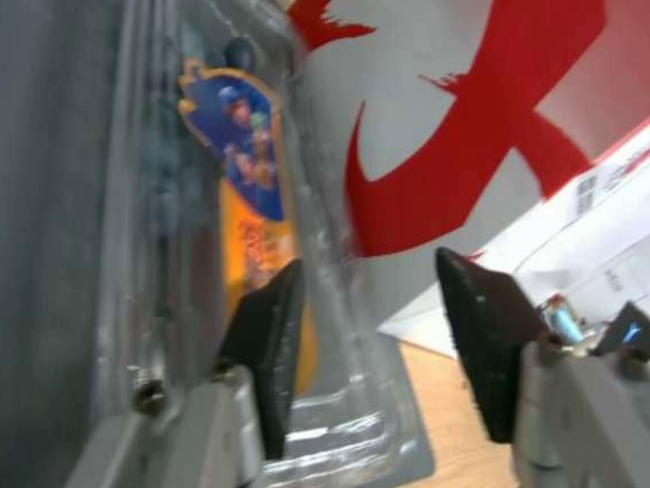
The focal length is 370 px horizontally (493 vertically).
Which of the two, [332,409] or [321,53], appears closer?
[332,409]

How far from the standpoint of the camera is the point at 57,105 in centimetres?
13.3

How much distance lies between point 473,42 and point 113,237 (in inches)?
8.94

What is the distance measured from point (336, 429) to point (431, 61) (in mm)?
195

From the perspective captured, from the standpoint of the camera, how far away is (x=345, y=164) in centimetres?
30.0

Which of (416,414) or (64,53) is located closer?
(64,53)

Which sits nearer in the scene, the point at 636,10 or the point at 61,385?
the point at 61,385

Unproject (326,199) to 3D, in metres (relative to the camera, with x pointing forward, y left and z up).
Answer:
(0.278, -0.001, 0.025)

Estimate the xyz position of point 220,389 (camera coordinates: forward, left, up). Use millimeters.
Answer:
(72, 20, -21)

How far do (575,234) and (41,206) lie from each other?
0.308 meters

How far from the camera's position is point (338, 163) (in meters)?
0.307

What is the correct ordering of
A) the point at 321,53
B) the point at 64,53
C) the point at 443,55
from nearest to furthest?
the point at 64,53, the point at 443,55, the point at 321,53

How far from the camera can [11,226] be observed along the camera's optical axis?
0.105m

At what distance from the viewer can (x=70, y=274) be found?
11.3 centimetres

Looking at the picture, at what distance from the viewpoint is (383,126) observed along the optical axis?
0.912 feet

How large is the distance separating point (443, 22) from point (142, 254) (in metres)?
0.226

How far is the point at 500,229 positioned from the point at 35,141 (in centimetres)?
22.4

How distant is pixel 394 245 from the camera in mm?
260

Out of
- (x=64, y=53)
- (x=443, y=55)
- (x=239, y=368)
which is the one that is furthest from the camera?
(x=443, y=55)

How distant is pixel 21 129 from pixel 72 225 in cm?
2.7

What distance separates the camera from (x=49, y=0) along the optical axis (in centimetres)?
15.0

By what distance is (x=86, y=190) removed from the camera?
0.420 ft

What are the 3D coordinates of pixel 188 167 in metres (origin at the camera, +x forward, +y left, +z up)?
(0.162, 0.059, 0.025)
